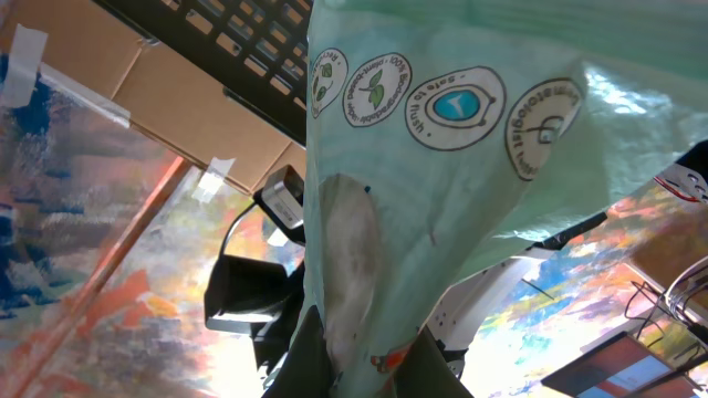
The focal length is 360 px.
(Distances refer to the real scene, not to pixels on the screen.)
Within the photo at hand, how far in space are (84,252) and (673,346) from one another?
2202 mm

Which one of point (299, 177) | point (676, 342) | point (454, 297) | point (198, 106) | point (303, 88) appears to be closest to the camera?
point (299, 177)

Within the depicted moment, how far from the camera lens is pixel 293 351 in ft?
0.225

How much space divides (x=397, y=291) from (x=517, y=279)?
0.449m

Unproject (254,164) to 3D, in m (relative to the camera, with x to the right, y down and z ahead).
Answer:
(-0.242, -0.084, 0.906)

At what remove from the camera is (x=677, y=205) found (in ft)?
4.405

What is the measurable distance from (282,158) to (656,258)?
1.464 meters

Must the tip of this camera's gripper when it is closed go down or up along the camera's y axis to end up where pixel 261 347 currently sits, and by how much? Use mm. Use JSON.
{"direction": "down", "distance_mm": 119}

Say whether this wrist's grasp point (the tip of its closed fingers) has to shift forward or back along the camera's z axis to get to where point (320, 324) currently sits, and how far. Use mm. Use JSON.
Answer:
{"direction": "back", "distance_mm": 18}

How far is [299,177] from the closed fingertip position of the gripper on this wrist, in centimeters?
23.6

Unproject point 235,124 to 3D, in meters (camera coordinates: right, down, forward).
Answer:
(-0.274, -0.173, 0.847)

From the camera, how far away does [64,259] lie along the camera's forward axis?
2.846ft

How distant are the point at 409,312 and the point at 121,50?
81.8 centimetres

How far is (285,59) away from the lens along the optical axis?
41.8 cm

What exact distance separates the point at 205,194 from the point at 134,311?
0.403m

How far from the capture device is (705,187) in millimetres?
335

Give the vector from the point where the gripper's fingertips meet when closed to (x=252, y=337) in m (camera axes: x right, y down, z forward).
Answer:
(-0.098, 0.106, 0.264)

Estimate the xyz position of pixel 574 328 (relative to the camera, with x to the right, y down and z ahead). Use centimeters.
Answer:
(100.4, 59.0, 159.6)

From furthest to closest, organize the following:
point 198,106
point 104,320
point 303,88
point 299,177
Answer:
point 104,320 > point 198,106 > point 303,88 > point 299,177

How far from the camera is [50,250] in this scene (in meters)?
0.850

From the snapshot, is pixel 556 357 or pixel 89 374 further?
pixel 556 357

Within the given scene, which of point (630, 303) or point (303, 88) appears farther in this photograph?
point (630, 303)

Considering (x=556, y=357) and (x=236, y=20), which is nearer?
(x=236, y=20)

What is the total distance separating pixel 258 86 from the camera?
42.0 cm

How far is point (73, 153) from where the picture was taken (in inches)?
30.47

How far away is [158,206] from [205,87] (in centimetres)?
31.2

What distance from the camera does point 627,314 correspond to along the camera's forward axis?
159.6 cm
